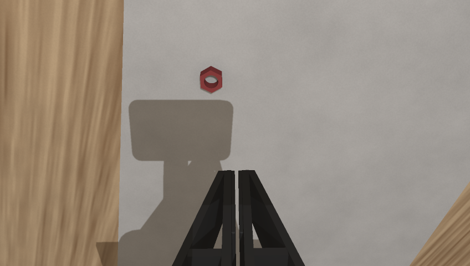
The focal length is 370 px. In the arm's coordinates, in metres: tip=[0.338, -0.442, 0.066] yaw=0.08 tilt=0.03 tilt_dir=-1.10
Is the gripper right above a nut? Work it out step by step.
Nut: pixel (209, 85)
Spot straight below the gripper: (232, 41)
Offset right in the picture: about -0.014 m
Offset up in the picture: about -0.026 m
Picture right, in the arm's axes = (cos(yaw), sin(yaw)) = (cos(0.08), sin(0.08)) = (0.997, 0.080)
Picture up, in the arm's axes = (-sin(yaw), cos(yaw)) = (-0.080, 0.997)
Move = offset right * picture right + offset up * picture up = -0.014 * (0.997, 0.080) + (-0.026) * (-0.080, 0.997) = (-0.012, -0.027) m
Goal = tip + move = (0.338, -0.442) + (-0.012, -0.027) = (0.326, -0.469) m
Length of the move = sqrt((-0.012)^2 + (-0.027)^2) = 0.030 m
Lined up (within 0.02 m)? 0.030 >= 0.02, so no
